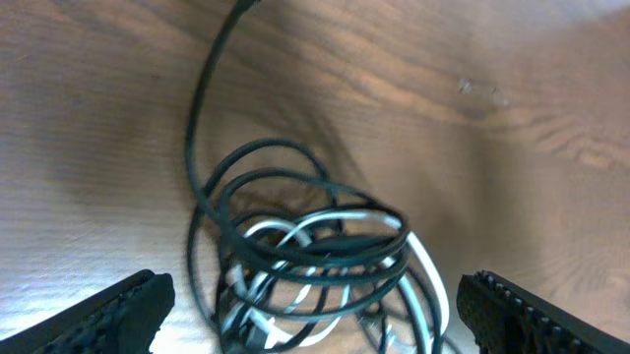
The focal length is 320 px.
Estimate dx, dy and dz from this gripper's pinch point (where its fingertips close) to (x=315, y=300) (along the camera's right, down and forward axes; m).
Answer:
(0.000, 0.053, 0.129)

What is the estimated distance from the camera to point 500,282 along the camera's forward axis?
0.083 meters

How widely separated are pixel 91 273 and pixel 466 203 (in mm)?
304

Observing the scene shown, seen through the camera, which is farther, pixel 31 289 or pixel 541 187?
pixel 541 187

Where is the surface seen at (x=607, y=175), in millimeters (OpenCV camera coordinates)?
(463, -3, 504)

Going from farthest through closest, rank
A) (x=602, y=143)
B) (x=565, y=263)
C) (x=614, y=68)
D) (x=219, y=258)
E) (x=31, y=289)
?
(x=614, y=68)
(x=602, y=143)
(x=565, y=263)
(x=219, y=258)
(x=31, y=289)

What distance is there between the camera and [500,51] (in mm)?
353

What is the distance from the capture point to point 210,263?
0.615 feet

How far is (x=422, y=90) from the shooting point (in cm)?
28.5

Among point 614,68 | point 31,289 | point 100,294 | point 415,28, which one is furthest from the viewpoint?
point 614,68

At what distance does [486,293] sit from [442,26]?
0.941 feet

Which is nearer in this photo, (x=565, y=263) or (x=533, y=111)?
(x=533, y=111)

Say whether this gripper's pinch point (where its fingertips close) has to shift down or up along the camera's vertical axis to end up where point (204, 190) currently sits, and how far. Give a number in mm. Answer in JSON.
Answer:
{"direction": "up", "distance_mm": 26}

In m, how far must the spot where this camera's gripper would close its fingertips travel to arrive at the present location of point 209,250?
0.112

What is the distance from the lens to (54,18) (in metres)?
0.152

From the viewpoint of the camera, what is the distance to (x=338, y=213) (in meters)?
0.226

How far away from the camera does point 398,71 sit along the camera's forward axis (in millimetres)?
270

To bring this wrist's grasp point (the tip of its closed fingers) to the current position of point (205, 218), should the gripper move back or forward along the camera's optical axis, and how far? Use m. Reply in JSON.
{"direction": "forward", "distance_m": 0.091}

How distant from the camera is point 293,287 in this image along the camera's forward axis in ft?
0.708

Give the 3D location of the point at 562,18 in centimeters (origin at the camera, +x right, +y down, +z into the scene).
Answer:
(33.8, -21.9, 43.5)

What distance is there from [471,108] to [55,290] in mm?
351

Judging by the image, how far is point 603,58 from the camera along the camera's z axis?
50.7 cm

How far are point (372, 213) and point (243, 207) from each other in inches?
3.87

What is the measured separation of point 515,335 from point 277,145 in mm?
163

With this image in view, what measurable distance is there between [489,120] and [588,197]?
0.869 ft

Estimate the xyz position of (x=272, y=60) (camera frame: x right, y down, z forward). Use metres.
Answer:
(-0.030, -0.077, 0.210)
